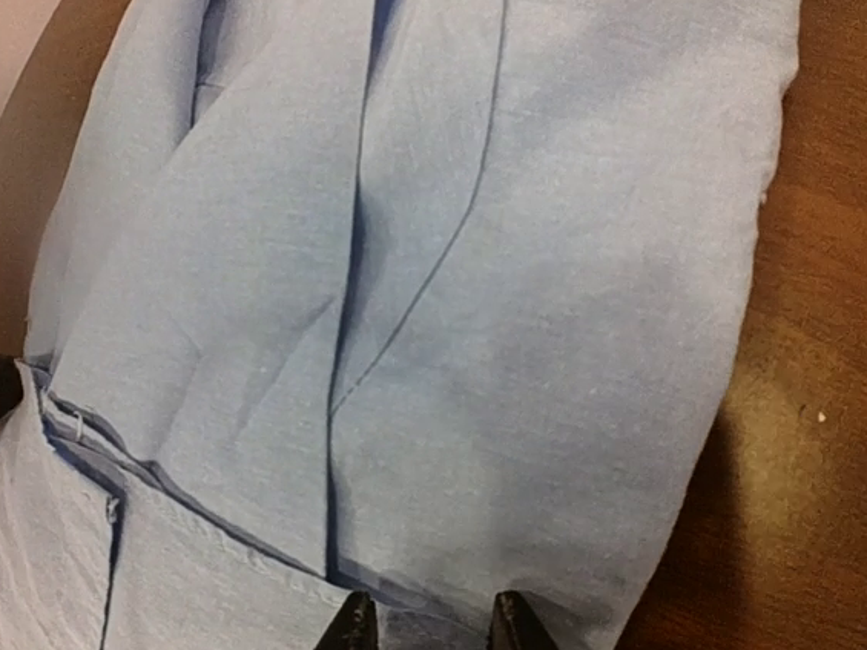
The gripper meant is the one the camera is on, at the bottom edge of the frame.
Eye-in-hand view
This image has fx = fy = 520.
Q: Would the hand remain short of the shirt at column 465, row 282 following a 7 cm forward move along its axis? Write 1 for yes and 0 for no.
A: 0
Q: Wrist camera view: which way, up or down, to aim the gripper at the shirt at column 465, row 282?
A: Up, toward the shirt at column 465, row 282.
